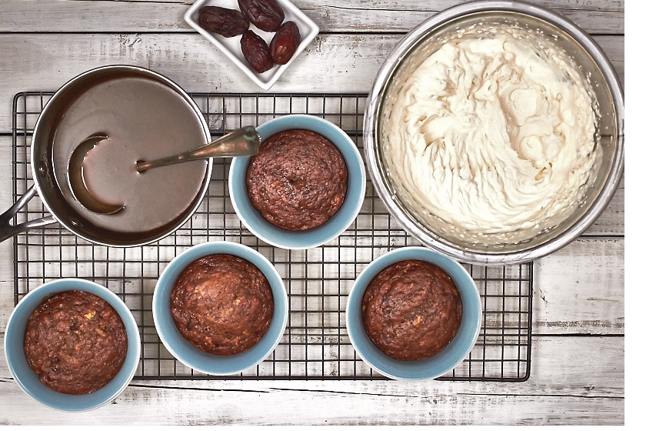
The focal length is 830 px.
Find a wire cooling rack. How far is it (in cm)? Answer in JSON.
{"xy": [297, 268], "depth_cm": 67.8}
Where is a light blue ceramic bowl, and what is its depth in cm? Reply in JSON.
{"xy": [29, 374], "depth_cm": 64.4}
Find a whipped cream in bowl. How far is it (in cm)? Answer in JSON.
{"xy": [494, 135], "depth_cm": 57.0}
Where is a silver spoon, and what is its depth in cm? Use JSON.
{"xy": [209, 150], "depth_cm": 58.3}
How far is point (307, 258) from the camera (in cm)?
67.6
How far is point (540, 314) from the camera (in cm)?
68.8
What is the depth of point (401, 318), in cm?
63.3
